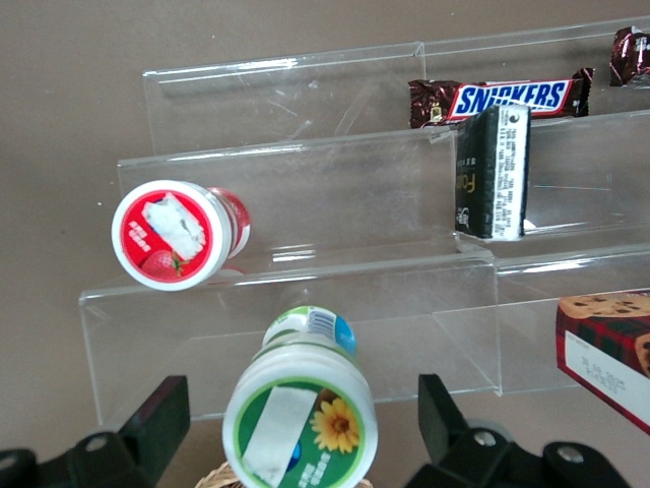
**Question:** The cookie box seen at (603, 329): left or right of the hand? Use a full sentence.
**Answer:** Relative to the gripper, the cookie box seen at (603, 329) is on the right.

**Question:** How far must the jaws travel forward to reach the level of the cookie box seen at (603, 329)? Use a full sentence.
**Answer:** Along the tool axis, the cookie box seen at (603, 329) sits beyond the tool tip by 0.9 in.

